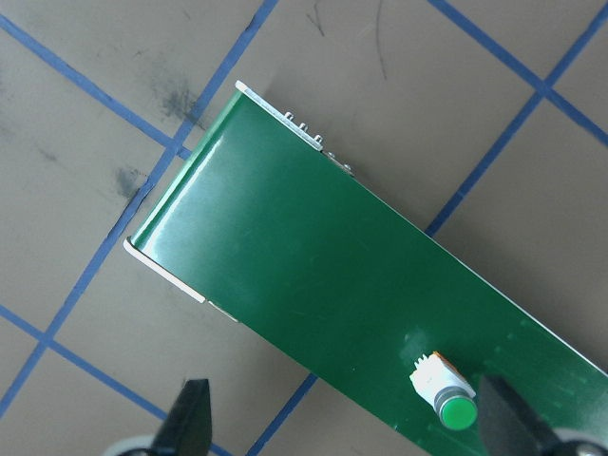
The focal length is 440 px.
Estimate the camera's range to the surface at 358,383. From the lens, the surface at 358,383 is about 14.6 in away.
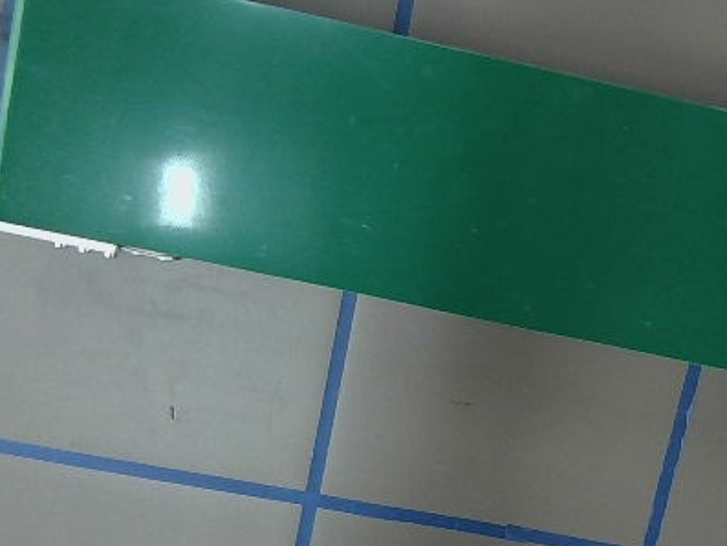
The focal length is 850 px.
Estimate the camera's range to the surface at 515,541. From the lens, the surface at 515,541 is about 23.2 in away.
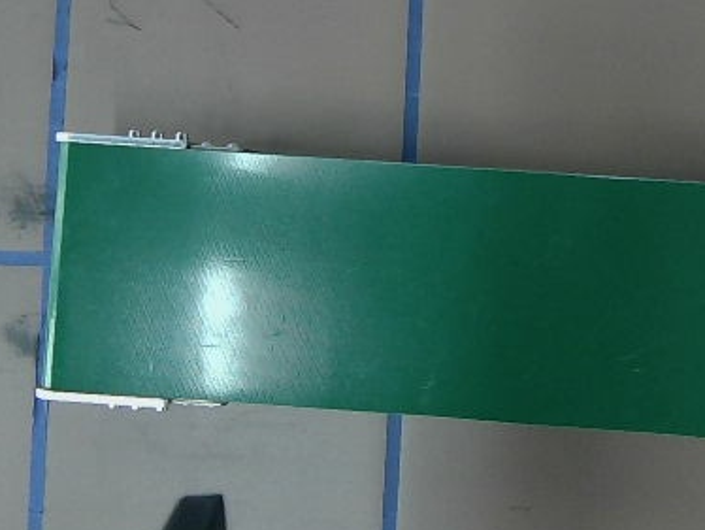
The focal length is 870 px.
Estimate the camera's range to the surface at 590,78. From the lens, the surface at 590,78 is about 22.4 in away.
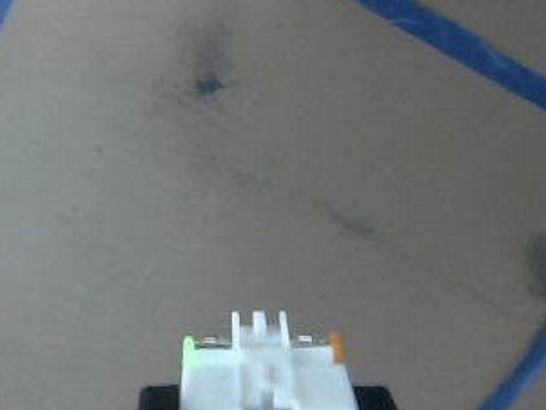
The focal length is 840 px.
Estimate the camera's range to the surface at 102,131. From the lens, the surface at 102,131 is about 12.5 in away.
